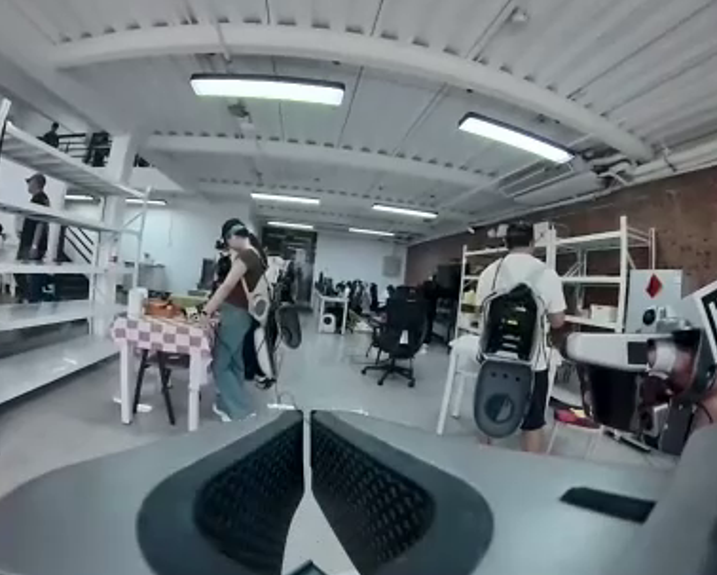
1. How far is pixel (251, 388) located from pixel (340, 230)? Measure in meters. Leave out the unit.
3.27
2. Tell me whether pixel (251, 388) is closer to the camera than pixel (336, 295). True or false?
True.
3. Estimate the distance from the camera to pixel (422, 42). Measure in meters. Leave out the unit.
1.63
4. How far from pixel (90, 370) is pixel (336, 295)? Measure in meters. Leave out the unit.
3.77
5. Can you measure pixel (330, 399) to pixel (422, 42)? Measure in meters. Leave out the unit.
3.04
6. How far away does pixel (330, 399) sit from the point where this was shot? Measure in meters. Leave out the unit.
2.63
7. i need the depth for pixel (340, 230)
Measure in meters. Leave out the unit.
5.04
8. pixel (88, 414) vs pixel (90, 370), which is further away
pixel (90, 370)
